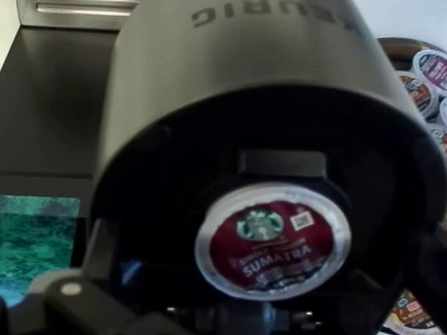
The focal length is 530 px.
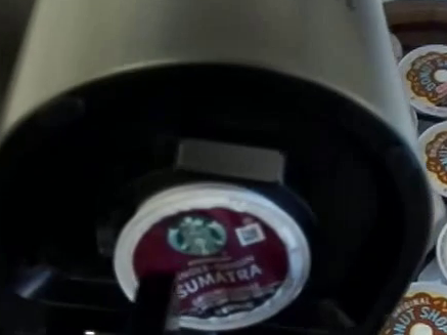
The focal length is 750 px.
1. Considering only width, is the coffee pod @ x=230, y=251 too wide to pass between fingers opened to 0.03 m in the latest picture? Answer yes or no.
Yes
